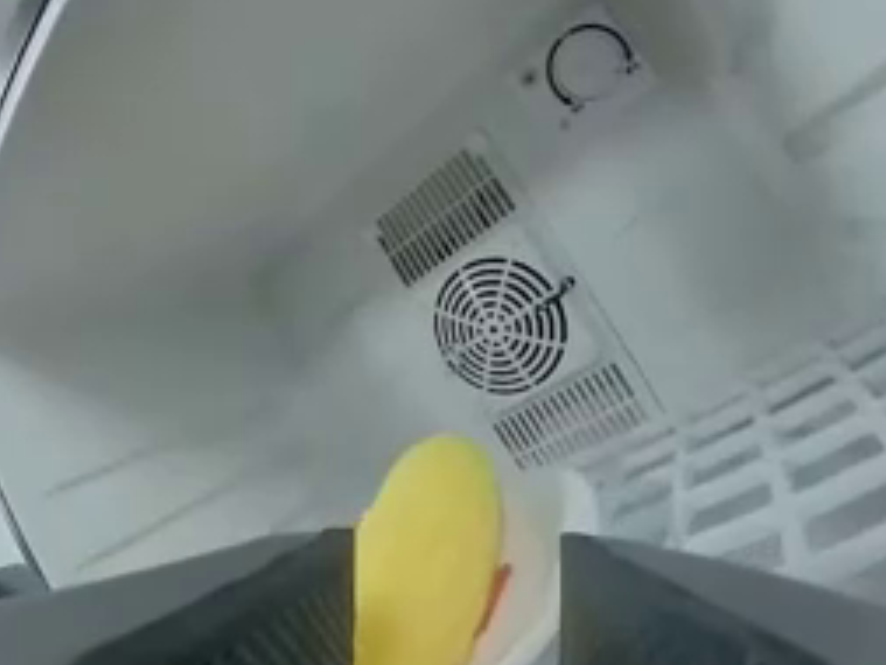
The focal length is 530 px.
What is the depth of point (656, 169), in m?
0.258
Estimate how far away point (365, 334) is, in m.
0.349
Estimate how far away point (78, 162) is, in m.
0.187
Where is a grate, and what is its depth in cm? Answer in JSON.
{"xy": [460, 197], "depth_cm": 30.7}
